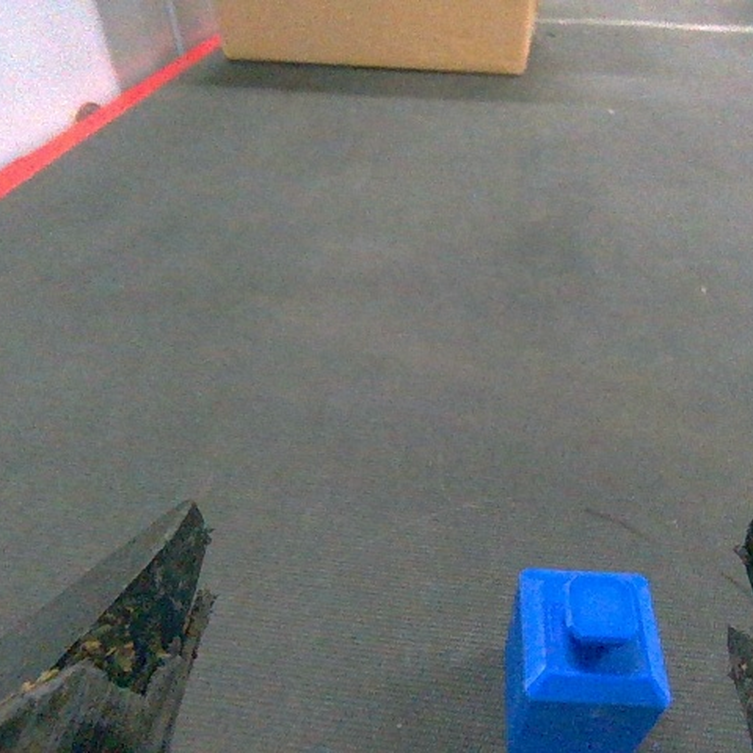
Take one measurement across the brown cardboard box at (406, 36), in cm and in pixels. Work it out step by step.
True size: about 45.6 cm
Opposite edges: (221, 36), (531, 36)
Apparent size = 531 - 221 = 310 px
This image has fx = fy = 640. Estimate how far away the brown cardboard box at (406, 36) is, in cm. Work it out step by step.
Distance = focal length * true size / apparent size = 640 * 45.6 / 310 = 94.1 cm
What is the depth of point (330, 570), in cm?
30.9
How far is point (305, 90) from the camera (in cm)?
86.4
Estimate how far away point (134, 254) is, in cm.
54.0
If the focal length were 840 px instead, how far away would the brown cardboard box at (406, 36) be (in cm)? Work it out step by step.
Distance = focal length * true size / apparent size = 840 * 45.6 / 310 = 123.6 cm
